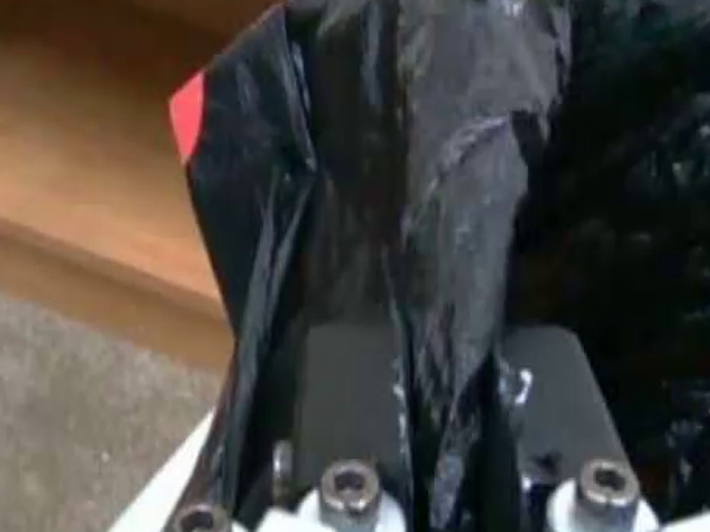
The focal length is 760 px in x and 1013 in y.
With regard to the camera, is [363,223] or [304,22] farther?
[304,22]

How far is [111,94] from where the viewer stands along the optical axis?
2.227 feet

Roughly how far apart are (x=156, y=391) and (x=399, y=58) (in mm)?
489

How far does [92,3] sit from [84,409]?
35.1 centimetres

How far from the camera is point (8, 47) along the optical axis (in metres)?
0.680

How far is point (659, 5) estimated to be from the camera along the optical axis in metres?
0.169

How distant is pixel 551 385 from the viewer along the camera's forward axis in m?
0.104

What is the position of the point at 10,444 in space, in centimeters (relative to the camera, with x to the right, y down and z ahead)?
(-23.6, 9.2, 51.9)

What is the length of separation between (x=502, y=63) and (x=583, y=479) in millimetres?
56

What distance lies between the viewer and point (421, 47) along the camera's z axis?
125 mm

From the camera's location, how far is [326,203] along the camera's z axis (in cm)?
14.2

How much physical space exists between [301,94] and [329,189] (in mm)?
19

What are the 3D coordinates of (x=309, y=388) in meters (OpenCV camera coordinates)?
(-0.006, 0.013, 0.104)

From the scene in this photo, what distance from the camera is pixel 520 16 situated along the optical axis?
5.02 inches

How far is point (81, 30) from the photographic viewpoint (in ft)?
2.397

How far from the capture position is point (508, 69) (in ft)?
0.398

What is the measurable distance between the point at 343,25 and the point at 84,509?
17.01 inches

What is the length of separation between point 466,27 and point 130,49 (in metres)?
0.664

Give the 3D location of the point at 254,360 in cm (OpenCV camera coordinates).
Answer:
(-1.8, 1.2, 13.4)
